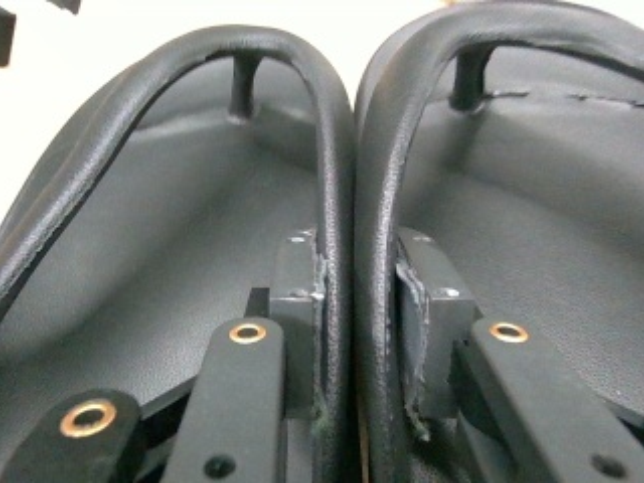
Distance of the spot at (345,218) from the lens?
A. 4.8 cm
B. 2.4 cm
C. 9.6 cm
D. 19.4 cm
C
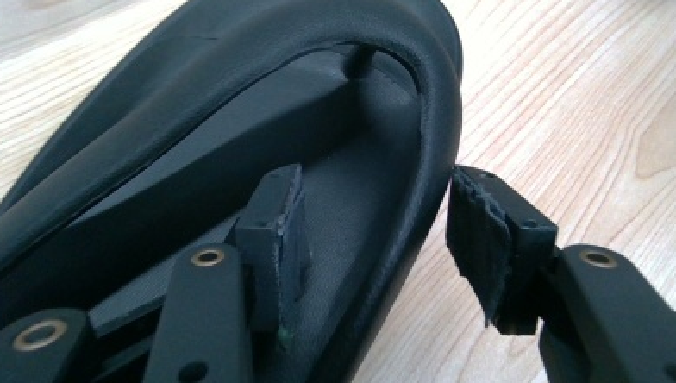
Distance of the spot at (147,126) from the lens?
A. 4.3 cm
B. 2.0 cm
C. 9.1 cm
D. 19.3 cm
C
